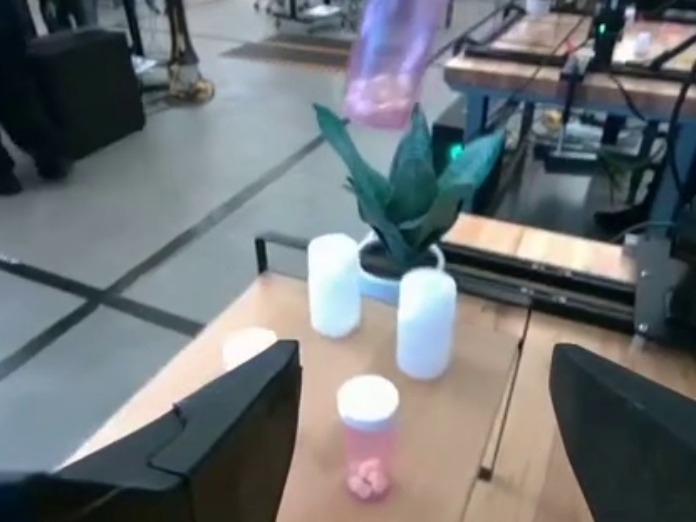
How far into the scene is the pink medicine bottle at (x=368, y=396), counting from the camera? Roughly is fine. 9 in
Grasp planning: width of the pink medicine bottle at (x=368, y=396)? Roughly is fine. 1 in
